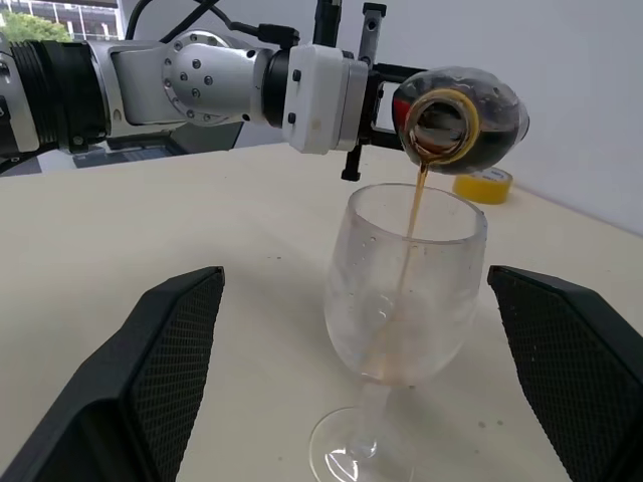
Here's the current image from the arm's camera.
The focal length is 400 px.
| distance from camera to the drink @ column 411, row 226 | 18.7 cm |
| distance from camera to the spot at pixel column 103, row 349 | 6.5 cm |
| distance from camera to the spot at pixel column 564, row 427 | 7.3 cm |
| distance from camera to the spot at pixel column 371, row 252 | 16.4 cm |
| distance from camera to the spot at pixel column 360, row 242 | 16.7 cm |
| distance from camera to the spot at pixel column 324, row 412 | 27.4 cm |
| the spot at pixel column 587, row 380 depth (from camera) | 6.7 cm |
